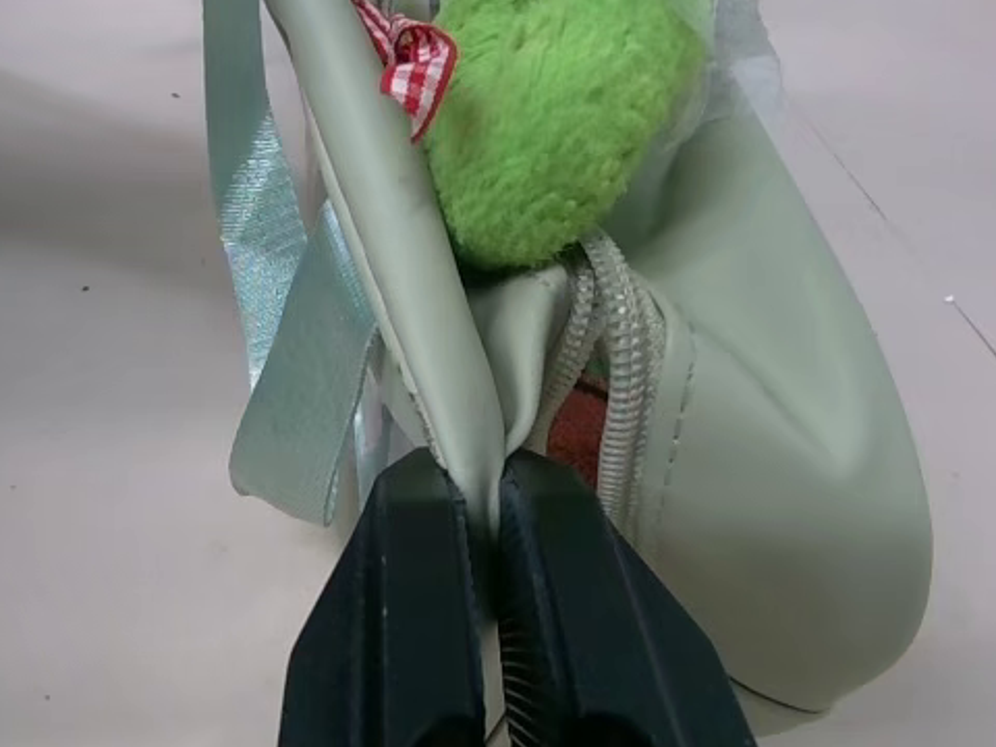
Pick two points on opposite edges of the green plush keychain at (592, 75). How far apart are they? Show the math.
Physical size ≈ 2.9 cm
Edges: (460, 56), (696, 91)
Size in pixels = √((696 - 460)² + (91 - 56)²) = 239 px
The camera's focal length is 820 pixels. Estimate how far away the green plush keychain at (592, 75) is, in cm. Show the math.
Depth = focal length × physical size / size in pixels = 820 × 2.9 / 239 = 9.9 cm
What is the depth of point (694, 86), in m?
0.101
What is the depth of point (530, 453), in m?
0.090
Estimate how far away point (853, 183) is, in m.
0.338
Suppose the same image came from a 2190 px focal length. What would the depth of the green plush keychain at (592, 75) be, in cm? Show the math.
Depth = focal length × physical size / size in pixels = 2190 × 2.9 / 239 = 26.6 cm
